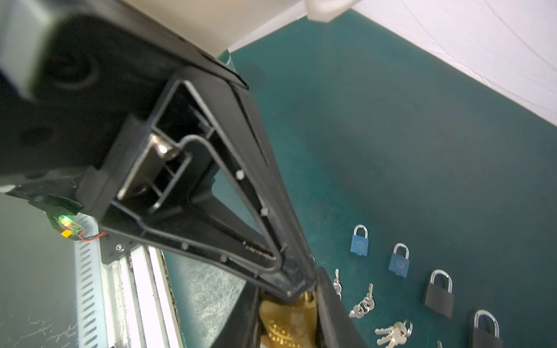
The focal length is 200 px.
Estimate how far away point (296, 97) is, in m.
0.47
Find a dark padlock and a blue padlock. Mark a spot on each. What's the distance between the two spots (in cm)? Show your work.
Dark padlock: at (439, 297), depth ≈ 25.9 cm
Blue padlock: at (399, 265), depth ≈ 28.2 cm
Difference in the image plane ≈ 5.1 cm
Depth difference = 28.2 - 25.9 = 2.3 cm
Total distance = √(difference in the image plane² + depth difference²) = √(5.1² + 2.3²) = 5.6 cm
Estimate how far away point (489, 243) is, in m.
0.29
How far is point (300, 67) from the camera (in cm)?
51.8
